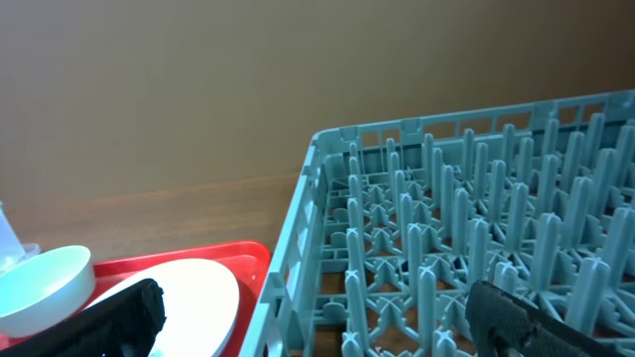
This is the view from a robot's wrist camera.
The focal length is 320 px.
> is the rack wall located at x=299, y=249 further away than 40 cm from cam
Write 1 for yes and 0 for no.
0
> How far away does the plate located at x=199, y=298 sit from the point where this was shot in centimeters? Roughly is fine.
~35 cm.
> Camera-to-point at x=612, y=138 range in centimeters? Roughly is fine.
~46 cm.
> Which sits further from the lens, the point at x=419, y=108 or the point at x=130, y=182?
The point at x=130, y=182.
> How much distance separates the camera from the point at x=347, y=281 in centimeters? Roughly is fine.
~23 cm.
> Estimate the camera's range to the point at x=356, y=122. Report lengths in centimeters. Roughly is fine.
~59 cm.
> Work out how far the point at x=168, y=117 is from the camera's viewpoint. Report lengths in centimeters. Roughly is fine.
~60 cm.
